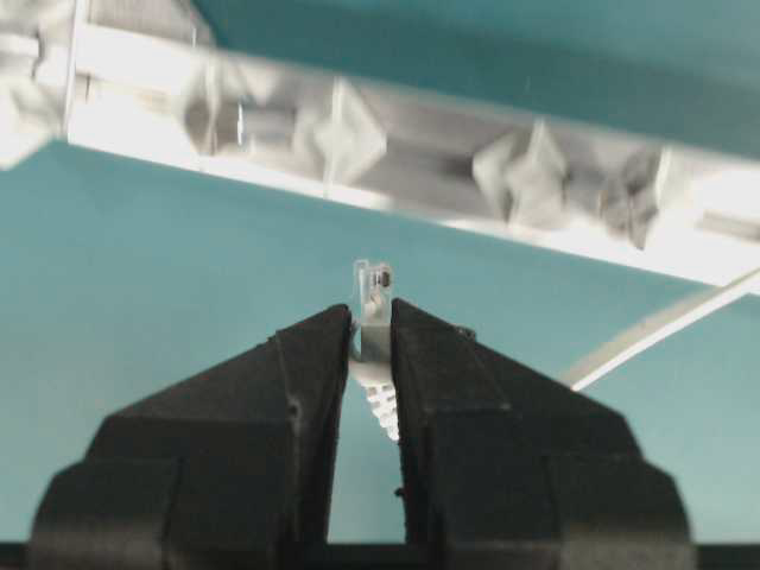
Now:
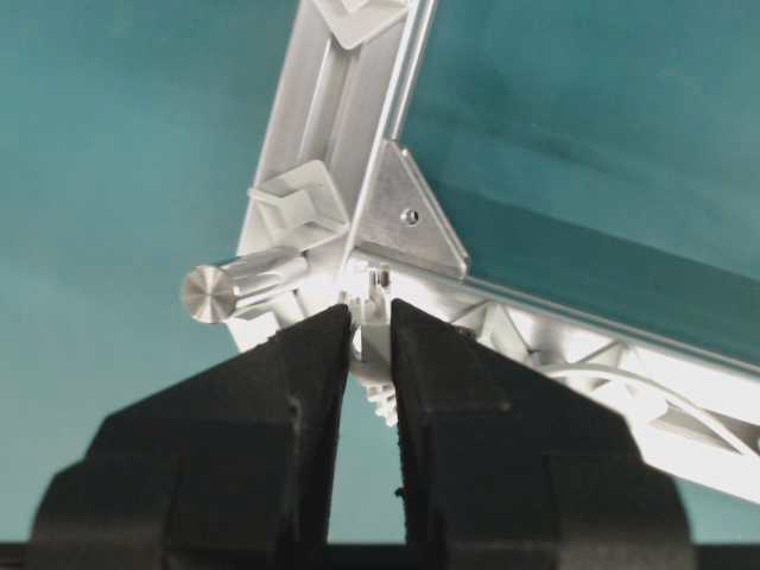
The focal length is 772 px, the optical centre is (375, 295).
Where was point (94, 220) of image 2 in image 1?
out of view
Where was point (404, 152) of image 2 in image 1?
out of view
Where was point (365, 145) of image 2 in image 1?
out of view
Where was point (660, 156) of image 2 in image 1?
out of view
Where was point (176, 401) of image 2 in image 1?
on the gripper
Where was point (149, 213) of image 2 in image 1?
out of view
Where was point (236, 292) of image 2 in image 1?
out of view
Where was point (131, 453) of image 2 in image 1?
on the gripper
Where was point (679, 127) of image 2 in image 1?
out of view
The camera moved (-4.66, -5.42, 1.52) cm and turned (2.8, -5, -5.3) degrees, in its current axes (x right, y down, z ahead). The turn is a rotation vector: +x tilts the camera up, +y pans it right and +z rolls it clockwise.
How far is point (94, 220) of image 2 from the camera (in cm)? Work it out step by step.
Match in image 1: out of view, so can't triangulate
Depth by eye: about 24.5 cm
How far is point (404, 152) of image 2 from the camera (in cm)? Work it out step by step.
Match in image 1: out of view, so can't triangulate
Depth by eye: about 20.6 cm
